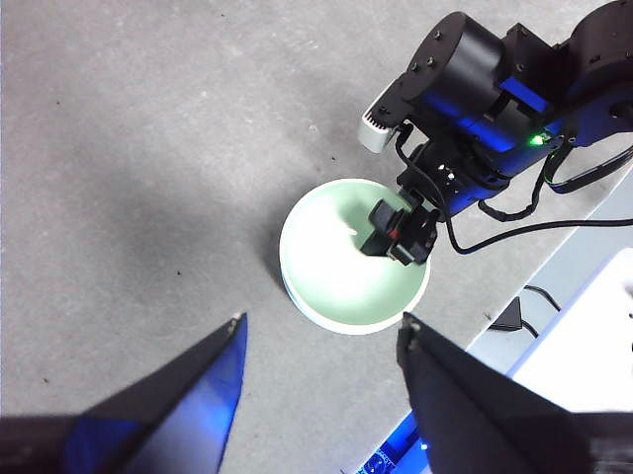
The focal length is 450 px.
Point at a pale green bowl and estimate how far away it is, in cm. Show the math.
Location: (350, 291)
Edges: (325, 184), (376, 331)
Apparent size = sqrt((376 - 325)**2 + (331 - 184)**2) = 156 px
Physical size ~ 15.1 cm
Distance from the camera = focal length * physical size / apparent size = 450 * 15.1 / 156 = 43.6 cm
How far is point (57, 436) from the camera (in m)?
0.053
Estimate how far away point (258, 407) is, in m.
0.423
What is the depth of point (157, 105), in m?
0.518
